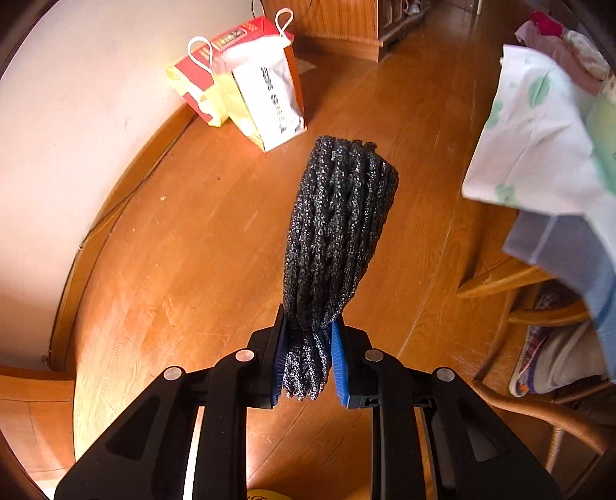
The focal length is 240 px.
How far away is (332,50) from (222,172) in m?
0.72

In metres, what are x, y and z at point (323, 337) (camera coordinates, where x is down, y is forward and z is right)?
(0.038, 0.104, 0.007)

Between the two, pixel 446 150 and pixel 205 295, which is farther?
pixel 446 150

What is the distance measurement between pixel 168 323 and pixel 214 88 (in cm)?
58.0

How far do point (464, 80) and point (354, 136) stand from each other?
26.64 inches

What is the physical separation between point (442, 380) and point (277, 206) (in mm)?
495

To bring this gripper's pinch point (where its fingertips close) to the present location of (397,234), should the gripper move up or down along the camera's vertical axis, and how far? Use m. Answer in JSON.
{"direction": "up", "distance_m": 0.072}

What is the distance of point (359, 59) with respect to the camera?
2.296 ft

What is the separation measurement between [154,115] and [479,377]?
44.83 inches

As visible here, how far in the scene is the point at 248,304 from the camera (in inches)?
18.05

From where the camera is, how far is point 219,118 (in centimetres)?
58.9

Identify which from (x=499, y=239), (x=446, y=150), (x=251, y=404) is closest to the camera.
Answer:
(x=251, y=404)

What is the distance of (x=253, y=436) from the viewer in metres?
0.38

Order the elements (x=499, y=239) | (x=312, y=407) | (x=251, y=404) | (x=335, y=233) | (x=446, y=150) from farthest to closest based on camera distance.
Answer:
(x=446, y=150)
(x=499, y=239)
(x=312, y=407)
(x=335, y=233)
(x=251, y=404)

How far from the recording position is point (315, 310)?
0.10 m

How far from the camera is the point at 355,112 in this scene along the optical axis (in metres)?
0.59

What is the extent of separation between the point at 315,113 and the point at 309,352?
67.7cm

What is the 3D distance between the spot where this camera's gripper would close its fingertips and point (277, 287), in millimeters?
338

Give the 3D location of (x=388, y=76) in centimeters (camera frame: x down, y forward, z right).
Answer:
(-63.4, 64.5, 28.7)

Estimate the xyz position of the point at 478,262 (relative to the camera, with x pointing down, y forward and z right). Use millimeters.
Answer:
(20, 426, 374)

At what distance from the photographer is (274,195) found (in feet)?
1.75

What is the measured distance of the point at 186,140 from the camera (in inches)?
25.63

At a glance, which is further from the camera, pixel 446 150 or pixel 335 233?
pixel 446 150

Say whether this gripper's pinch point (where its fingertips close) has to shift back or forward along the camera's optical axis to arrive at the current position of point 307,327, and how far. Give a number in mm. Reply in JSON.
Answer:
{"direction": "back", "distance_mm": 28}

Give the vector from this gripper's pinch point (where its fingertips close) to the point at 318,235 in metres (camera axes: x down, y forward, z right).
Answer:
(-0.042, -0.039, 0.004)

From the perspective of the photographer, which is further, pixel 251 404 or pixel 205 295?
pixel 205 295

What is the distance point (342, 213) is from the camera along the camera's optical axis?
9.0cm
